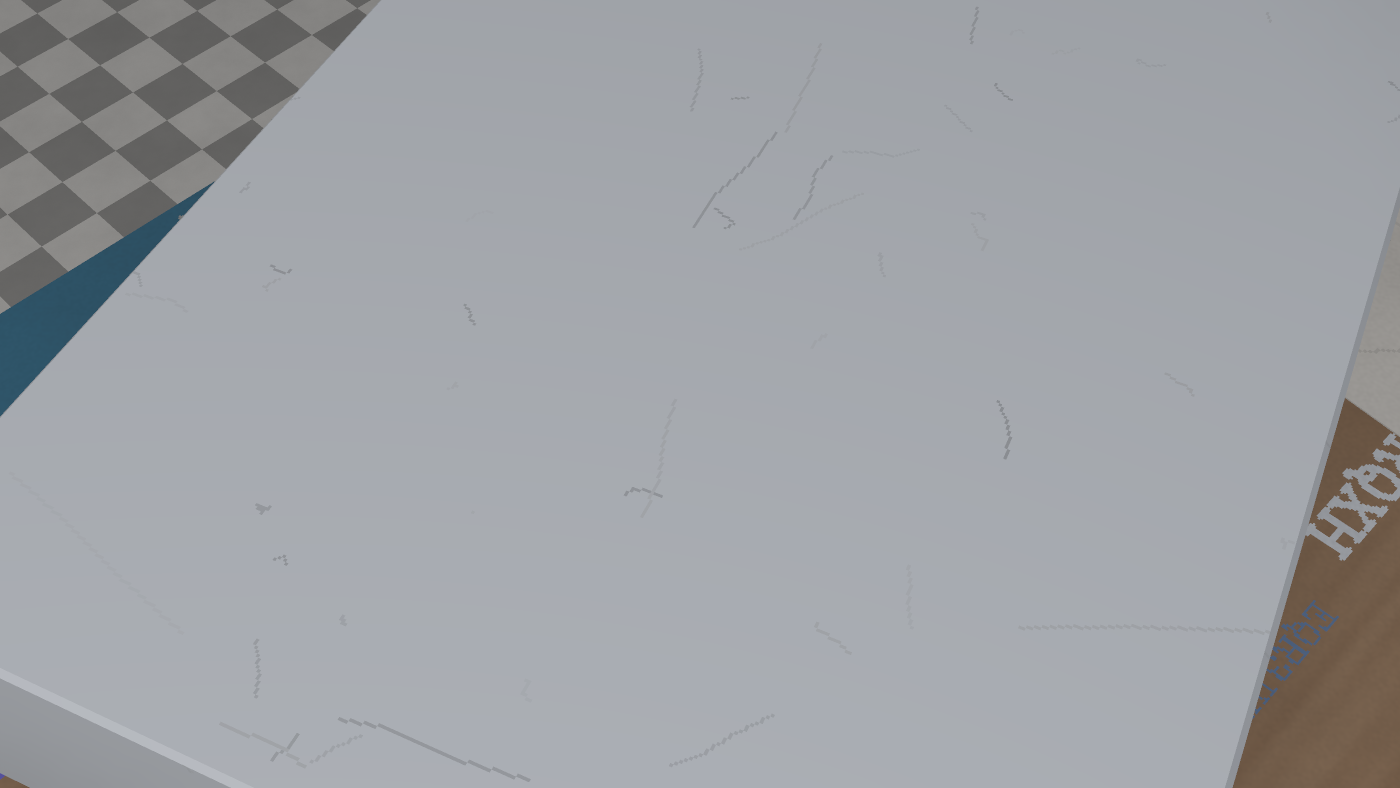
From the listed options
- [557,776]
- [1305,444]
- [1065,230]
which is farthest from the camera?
[1065,230]

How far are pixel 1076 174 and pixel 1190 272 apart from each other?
2.2 cm

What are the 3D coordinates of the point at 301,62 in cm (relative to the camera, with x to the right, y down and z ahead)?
(-37.0, -30.8, 152.4)

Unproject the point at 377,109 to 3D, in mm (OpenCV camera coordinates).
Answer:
(-46, -41, 235)

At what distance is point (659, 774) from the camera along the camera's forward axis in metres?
0.171

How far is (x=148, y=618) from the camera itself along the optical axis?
18.3cm

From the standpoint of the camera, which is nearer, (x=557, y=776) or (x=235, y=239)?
(x=557, y=776)

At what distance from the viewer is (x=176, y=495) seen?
0.636ft

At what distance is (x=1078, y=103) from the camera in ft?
0.767

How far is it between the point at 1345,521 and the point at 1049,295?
0.211 ft

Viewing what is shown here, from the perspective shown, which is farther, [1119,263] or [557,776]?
[1119,263]

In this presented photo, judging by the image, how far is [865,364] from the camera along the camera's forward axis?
0.205 meters

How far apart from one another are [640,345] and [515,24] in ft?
0.216

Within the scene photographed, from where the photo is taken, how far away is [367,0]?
1579mm

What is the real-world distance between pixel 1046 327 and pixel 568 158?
0.070 meters

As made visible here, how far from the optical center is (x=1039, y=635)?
181mm

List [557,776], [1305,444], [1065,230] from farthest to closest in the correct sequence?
[1065,230] → [1305,444] → [557,776]

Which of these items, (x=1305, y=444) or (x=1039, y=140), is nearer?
(x=1305, y=444)

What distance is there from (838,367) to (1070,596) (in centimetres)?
4.1

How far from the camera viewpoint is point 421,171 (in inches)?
8.93

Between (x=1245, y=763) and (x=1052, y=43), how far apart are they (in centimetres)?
10.5

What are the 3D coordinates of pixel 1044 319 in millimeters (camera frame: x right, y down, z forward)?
(44, -9, 209)

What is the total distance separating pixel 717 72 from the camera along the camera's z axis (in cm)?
23.9
